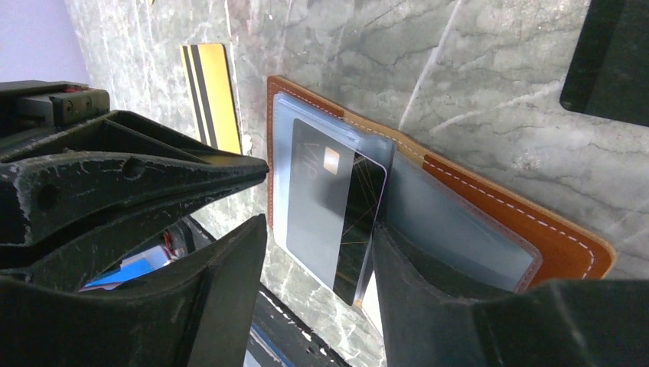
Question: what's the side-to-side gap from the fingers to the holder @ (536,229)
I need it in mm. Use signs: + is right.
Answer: +69

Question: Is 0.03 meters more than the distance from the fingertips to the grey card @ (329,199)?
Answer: yep

